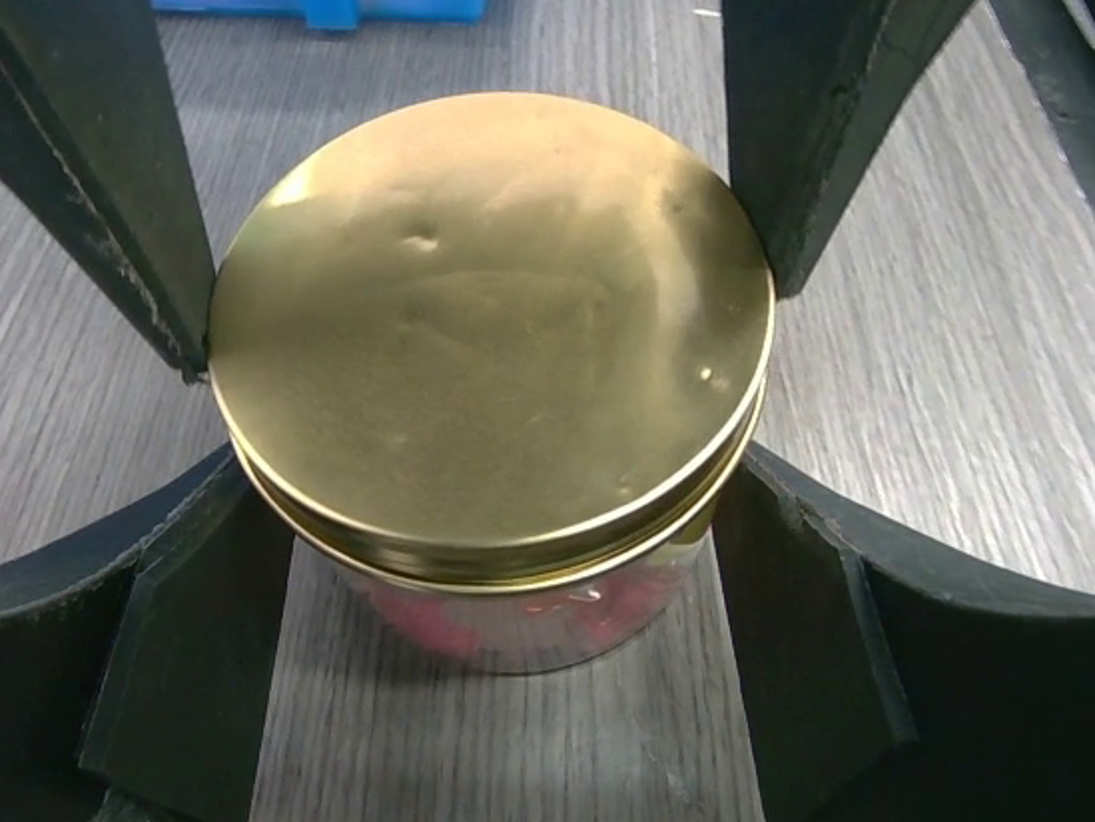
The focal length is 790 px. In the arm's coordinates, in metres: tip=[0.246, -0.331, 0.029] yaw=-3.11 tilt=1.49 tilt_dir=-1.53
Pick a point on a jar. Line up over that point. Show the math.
Jar: pixel (491, 316)
Where the gripper would land: (508, 445)
Gap right in the picture ≈ 0.001 m
Gap up in the picture ≈ -0.006 m (measured parallel to the ground, though from here the point appears above the landing spot)
Picture right, in the arm's axes = (cos(yaw), sin(yaw)) = (cos(-3.11), sin(-3.11)) = (-1.000, -0.032)
Picture up, in the arm's axes = (-sin(yaw), cos(yaw)) = (0.032, -1.000)
Move = gap right × picture right + gap up × picture up = 0.001 × (-1.000, -0.032) + (-0.006) × (0.032, -1.000) = (-0.001, 0.006) m
New position = tip + move = (0.246, -0.331) + (-0.001, 0.006) = (0.245, -0.325) m
Length of the move = √((-0.001)² + 0.006²) = 0.006 m
Lined up to begin with (within 0.02 m)? 0.006 < 0.02, so yes
